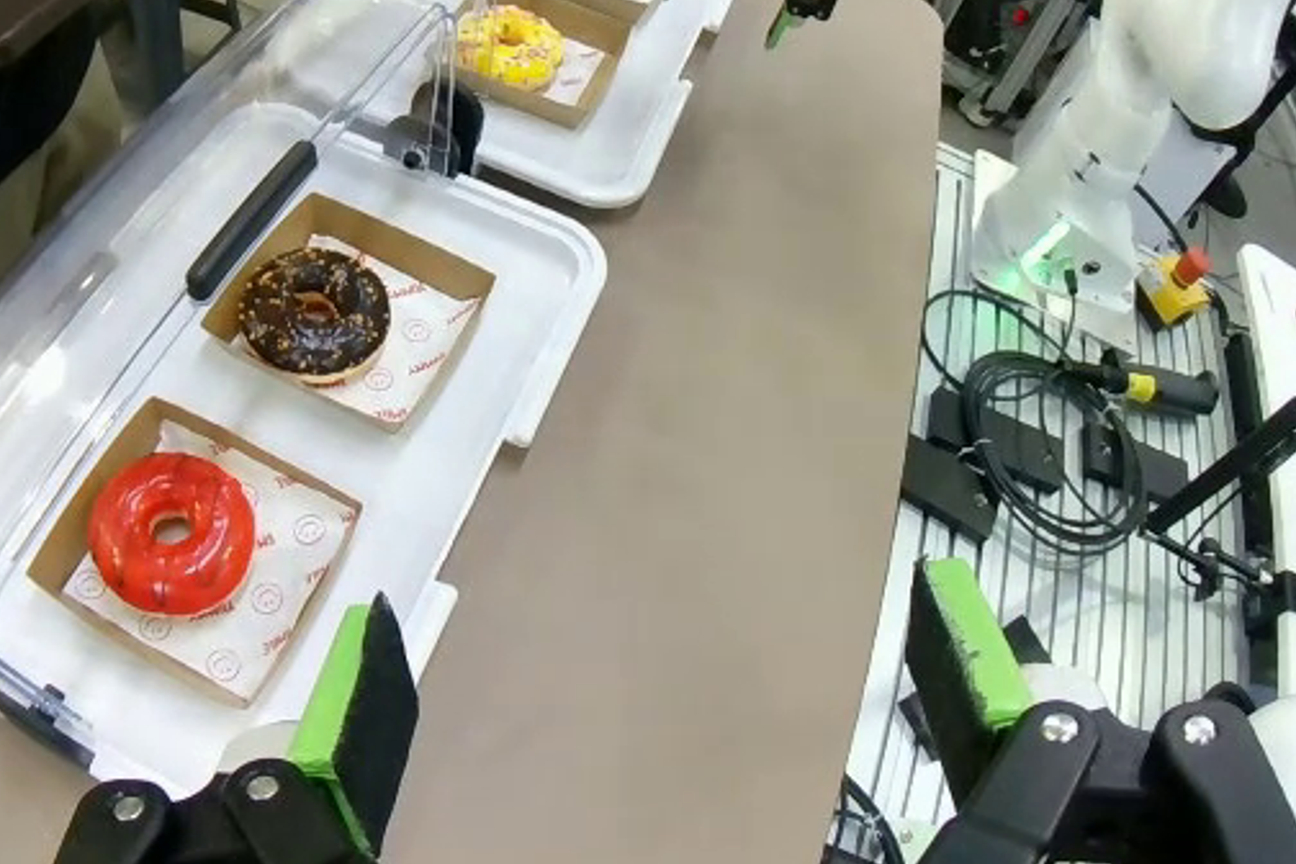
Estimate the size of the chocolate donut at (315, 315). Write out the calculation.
Physical span ≈ 9.3 cm
Edges: (249, 280), (381, 346)
Span in pixels = √((381 − 249)² + (346 − 280)²) = 148 px
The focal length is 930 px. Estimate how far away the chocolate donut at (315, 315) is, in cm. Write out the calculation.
Depth = focal length × physical span ÷ span in pixels = 930 × 9.3 ÷ 148 = 58.4 cm
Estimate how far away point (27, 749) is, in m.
0.396
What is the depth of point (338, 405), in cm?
52.8
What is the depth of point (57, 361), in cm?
34.8
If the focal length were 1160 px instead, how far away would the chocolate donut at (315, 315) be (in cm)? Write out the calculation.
Depth = focal length × physical span ÷ span in pixels = 1160 × 9.3 ÷ 148 = 72.9 cm
